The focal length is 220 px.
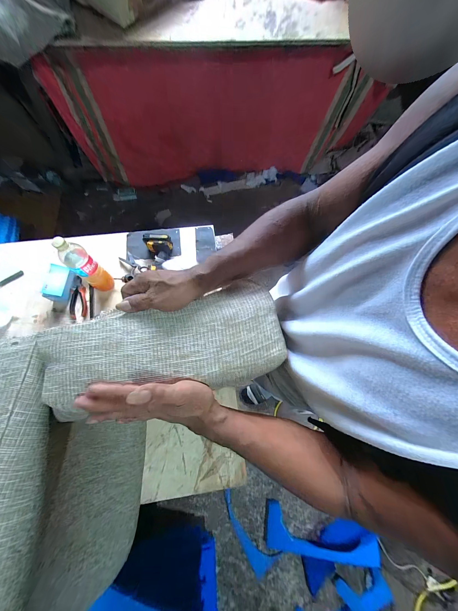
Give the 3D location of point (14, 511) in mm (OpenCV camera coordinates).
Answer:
(-262, 252, 266)

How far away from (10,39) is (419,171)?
4.994 feet

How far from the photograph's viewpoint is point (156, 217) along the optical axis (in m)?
1.546

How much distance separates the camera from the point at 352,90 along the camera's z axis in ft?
3.680

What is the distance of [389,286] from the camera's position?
0.194 m

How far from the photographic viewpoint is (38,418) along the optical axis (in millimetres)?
305

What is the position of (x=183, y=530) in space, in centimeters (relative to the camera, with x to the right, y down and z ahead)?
(-20.1, 99.6, 96.2)

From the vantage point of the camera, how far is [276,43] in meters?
0.980

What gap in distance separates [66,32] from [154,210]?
82.7 cm

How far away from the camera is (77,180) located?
4.965 feet

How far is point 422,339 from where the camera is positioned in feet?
0.543

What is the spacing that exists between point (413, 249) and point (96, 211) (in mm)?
1828

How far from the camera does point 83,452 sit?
49.8 centimetres

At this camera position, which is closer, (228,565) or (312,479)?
(312,479)

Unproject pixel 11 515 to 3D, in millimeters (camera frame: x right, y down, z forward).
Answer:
(-263, 253, 262)

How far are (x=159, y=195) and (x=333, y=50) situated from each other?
118.6 cm

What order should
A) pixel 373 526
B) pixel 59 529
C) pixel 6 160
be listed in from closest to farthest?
pixel 373 526 → pixel 59 529 → pixel 6 160

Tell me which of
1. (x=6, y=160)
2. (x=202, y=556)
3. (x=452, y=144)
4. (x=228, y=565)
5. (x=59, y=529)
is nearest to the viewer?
(x=452, y=144)

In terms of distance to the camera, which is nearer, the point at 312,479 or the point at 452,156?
the point at 452,156

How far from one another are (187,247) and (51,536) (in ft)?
2.780

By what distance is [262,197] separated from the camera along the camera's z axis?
157.2cm

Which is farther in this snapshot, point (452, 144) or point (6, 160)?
point (6, 160)

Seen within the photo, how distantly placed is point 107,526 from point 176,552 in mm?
620
